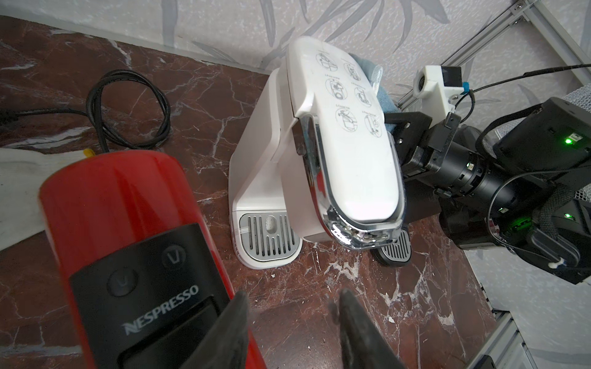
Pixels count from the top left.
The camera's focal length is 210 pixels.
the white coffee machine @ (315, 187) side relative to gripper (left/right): Right.
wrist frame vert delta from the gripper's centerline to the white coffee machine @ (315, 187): 1.3 centimetres up.
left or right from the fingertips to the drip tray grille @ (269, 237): Left.
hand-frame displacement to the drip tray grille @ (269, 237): 3.9 centimetres left; 13.3 centimetres down; 19.6 centimetres forward.
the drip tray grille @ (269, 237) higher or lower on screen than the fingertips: Higher.
